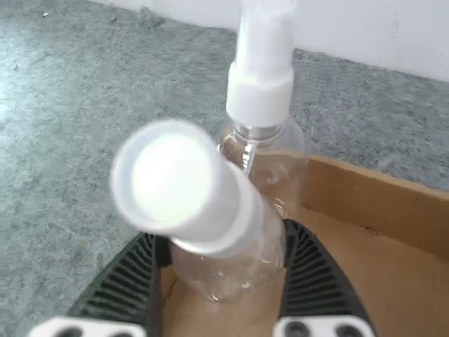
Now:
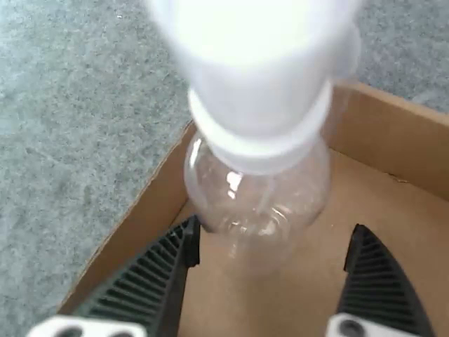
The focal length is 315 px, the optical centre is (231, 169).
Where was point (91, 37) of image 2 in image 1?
[107, 129]
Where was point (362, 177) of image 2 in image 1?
[340, 232]
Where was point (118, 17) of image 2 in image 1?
[129, 111]
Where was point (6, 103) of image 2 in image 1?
[33, 186]
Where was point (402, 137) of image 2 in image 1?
[364, 194]
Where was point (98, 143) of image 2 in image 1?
[110, 215]
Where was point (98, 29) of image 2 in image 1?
[113, 122]
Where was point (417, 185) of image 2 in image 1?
[389, 236]
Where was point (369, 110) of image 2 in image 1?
[332, 173]
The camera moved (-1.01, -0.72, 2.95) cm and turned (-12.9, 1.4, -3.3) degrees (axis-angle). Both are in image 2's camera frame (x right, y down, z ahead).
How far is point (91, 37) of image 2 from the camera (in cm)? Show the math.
Same point in image 1: (107, 129)
Lens distortion: small
Corrected for the turn = (107, 129) rotated by (12.9, -1.4, 3.3) degrees = (95, 45)
Parallax in y = 45 - 37 = 8 px, too small to triangulate
Estimated depth ~ 23.5 cm
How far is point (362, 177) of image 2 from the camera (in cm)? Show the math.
Same point in image 1: (340, 232)
Lens distortion: small
Corrected for the turn = (340, 232) rotated by (12.9, -1.4, 3.3) degrees = (328, 166)
Parallax in x = 328 - 362 = -34 px
Pixels from centre = 328 - 231 = 97 px
Depth = (focal length * move right - pixels from centre * move ahead) / parallax = (315 * (-1.01) - 97 * 2.95) / (-34) = (-318.15 - 286.15) / (-34) = -604.3 / (-34) = 17.8 cm
